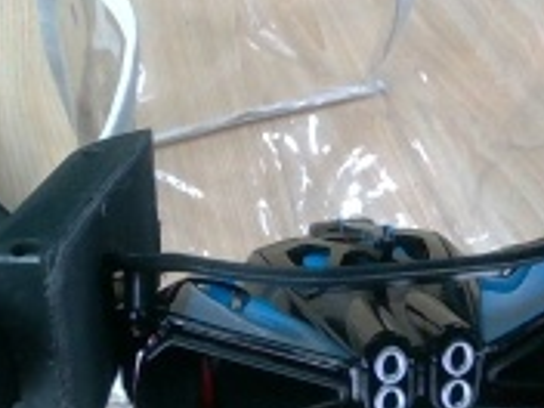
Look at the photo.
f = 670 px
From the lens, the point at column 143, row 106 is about forty-seven centimetres away.
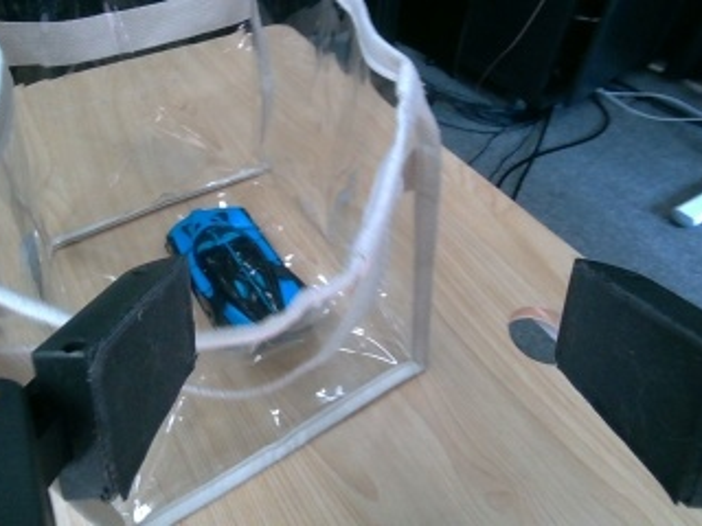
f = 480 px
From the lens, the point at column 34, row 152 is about forty-five centimetres away.
